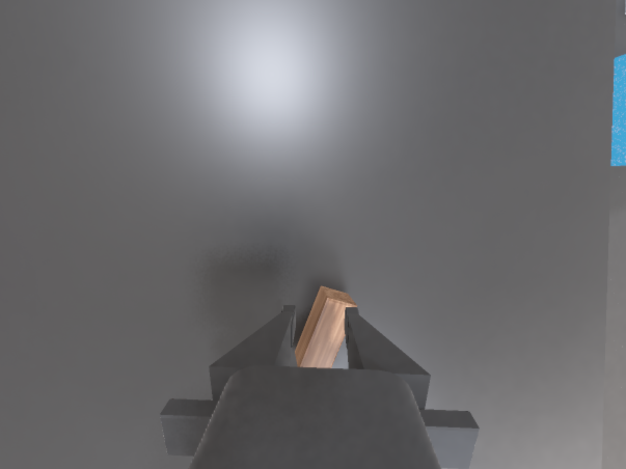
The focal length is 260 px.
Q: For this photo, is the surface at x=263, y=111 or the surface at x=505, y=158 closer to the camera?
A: The surface at x=263, y=111
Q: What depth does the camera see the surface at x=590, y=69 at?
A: 19.3 cm
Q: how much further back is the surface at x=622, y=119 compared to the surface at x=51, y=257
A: 68.2 cm
